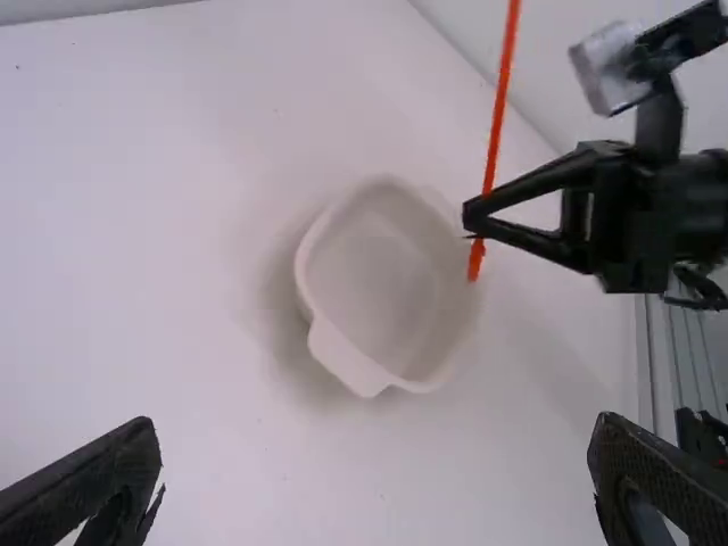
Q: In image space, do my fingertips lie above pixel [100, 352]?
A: No.
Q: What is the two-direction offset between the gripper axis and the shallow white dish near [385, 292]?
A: It's 0.9 cm to the right and 10.5 cm down in the gripper's frame.
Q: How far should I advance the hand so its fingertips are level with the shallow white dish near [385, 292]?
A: Roughly 26.3 cm ahead of the tips.
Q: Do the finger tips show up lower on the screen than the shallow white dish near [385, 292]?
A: Yes.
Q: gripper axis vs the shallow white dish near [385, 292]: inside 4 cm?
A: no
